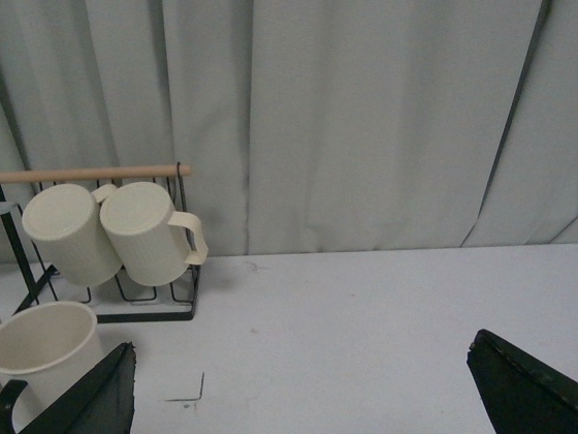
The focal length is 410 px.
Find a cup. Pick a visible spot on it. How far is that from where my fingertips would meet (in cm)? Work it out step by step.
Where the fingertips would meet: pixel (284, 345), depth ≈ 10.0 cm
Cup: pixel (140, 219), depth ≈ 41.5 cm
Ahead = object depth - fingertip depth = 41.5 - 10.0 = 31.5 cm
Right of the fingertips ≈ -12.0 cm
Down from the fingertips ≈ -5.6 cm
Straight-line distance = √(ahead² + right² + down²) = √(31.5² + (-12.0)² + (-5.6)²) = 34.2 cm
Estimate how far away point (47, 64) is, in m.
0.444
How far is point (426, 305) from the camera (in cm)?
53.7
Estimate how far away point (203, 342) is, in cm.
47.8
